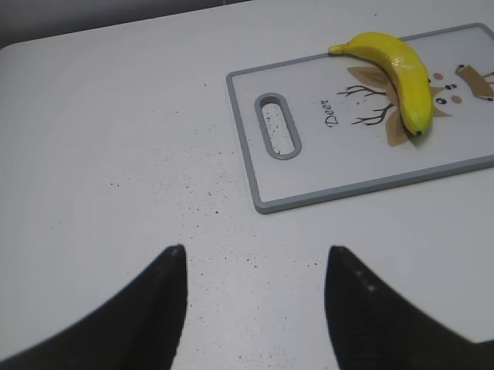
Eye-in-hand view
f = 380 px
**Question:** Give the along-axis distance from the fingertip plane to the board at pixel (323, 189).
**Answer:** Around 0.255 m to go.

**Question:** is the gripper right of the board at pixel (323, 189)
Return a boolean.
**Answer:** False

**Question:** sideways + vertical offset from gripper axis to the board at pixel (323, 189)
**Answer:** You'd move 0.072 m right and 0.077 m down.

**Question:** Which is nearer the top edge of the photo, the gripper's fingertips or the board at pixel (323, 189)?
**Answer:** The board at pixel (323, 189) is closer to the top edge than the gripper's fingertips.

